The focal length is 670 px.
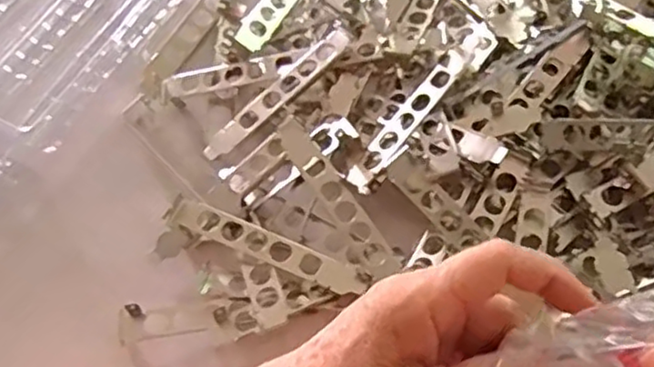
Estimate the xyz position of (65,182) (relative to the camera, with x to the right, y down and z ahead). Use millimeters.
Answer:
(-165, 0, 444)

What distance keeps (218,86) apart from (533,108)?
0.204 meters

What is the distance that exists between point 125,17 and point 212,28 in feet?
0.233

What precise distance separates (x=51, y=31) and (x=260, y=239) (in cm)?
22.9

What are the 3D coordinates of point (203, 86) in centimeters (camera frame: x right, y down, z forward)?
(-7.9, -6.3, 45.2)

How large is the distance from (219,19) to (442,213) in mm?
221

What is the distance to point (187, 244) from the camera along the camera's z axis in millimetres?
405

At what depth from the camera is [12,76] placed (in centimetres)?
48.1

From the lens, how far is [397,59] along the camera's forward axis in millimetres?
431

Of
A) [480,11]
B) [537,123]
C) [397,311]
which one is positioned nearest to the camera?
[397,311]

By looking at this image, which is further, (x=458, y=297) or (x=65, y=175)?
(x=65, y=175)

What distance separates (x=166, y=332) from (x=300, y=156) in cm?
12.8

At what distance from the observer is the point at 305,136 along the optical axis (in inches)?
16.19

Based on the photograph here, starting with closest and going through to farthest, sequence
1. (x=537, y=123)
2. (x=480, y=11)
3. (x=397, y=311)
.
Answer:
1. (x=397, y=311)
2. (x=537, y=123)
3. (x=480, y=11)

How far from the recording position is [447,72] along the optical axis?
403mm

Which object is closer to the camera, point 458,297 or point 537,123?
point 458,297

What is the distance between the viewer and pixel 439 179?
0.381 metres

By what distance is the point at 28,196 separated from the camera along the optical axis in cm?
44.3

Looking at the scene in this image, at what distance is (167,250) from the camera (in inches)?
15.94

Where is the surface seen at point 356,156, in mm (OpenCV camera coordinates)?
(19, -16, 412)

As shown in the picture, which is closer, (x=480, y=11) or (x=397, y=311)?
(x=397, y=311)

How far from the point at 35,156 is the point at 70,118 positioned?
3.4 cm

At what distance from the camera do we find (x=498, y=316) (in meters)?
0.293
